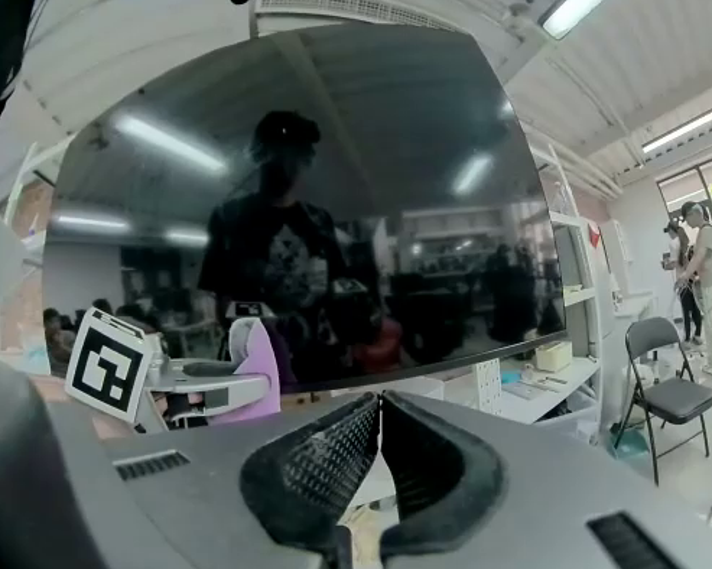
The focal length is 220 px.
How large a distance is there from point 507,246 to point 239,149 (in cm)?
42.2

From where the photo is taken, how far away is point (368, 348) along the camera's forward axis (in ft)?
0.859

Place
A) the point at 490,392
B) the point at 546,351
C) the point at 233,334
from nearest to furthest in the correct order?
1. the point at 233,334
2. the point at 490,392
3. the point at 546,351

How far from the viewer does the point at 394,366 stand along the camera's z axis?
26.0 centimetres

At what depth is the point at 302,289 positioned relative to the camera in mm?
266

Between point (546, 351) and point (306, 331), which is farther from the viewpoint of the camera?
point (546, 351)

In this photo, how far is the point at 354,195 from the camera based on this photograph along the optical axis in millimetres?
273

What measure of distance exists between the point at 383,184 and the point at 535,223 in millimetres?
253

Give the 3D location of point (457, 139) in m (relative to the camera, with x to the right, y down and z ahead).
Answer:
(0.153, -0.230, 0.280)

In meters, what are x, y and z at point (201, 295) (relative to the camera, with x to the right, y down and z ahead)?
(-0.209, 0.014, 0.266)

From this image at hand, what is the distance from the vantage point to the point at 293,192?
0.273 meters

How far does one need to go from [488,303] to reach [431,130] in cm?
27.5

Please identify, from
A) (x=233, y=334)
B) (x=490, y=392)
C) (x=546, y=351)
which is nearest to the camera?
(x=233, y=334)

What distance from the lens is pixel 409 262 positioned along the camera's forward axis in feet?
0.881

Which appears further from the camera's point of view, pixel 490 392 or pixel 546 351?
pixel 546 351

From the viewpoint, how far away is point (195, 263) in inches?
10.56

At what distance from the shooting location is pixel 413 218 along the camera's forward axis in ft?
0.892

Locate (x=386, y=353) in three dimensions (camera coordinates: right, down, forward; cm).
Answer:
(3.7, 8.6, 26.1)

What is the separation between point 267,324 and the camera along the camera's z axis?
0.865ft

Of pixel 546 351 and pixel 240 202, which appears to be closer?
pixel 240 202

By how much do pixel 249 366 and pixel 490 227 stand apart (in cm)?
35.9

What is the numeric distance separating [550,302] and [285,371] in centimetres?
40.6

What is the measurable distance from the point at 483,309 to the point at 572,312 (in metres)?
1.487
